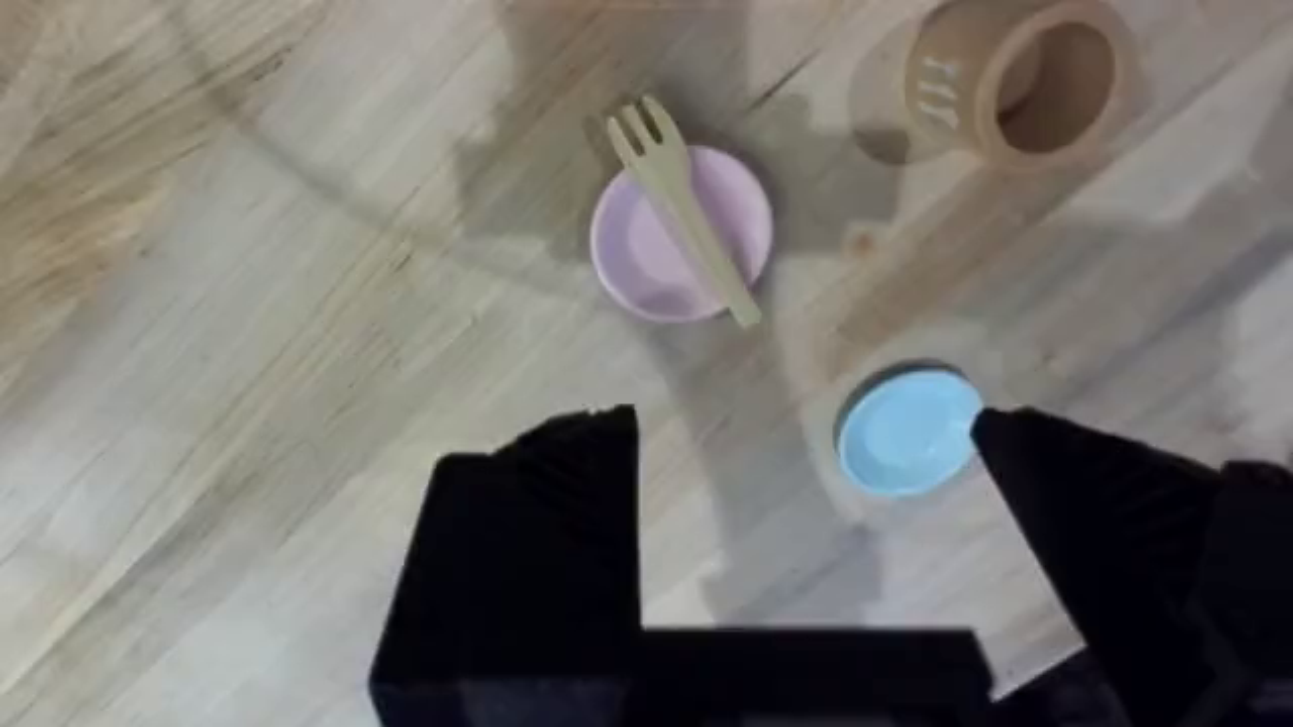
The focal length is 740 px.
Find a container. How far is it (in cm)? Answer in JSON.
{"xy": [1021, 83], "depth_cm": 29.7}
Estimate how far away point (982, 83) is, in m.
0.25
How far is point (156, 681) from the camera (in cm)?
42.1
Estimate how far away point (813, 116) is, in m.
0.31
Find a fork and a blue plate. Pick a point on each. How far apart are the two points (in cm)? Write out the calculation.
Fork: pixel (685, 209), depth: about 30.7 cm
Blue plate: pixel (908, 433), depth: about 39.4 cm
Offset in the image plane: about 16.0 cm
Depth offset = 39.4 - 30.7 = 8.7 cm
Straight-line distance = sqrt(offset in the image plane^2 + depth offset^2) = sqrt(16.0^2 + 8.7^2) = 18.2 cm
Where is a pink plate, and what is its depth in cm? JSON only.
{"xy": [643, 251], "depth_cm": 32.6}
